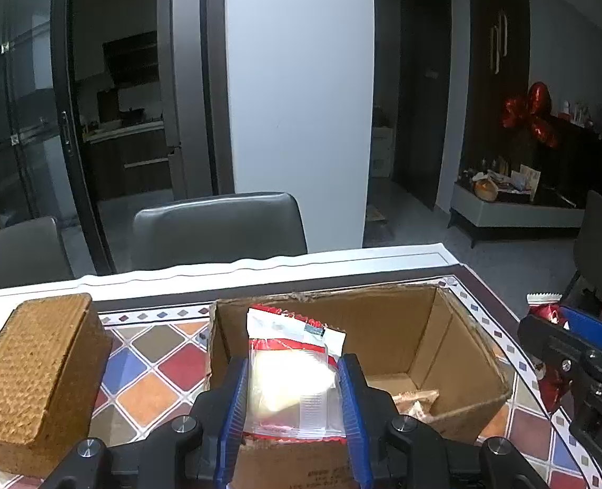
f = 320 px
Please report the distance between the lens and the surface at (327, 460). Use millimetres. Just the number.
189
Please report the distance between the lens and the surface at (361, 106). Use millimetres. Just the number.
1266
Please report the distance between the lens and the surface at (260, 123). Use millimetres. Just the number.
1230
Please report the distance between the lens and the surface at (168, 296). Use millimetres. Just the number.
540
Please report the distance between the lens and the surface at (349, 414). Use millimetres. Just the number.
86
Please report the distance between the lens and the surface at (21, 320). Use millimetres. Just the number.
334
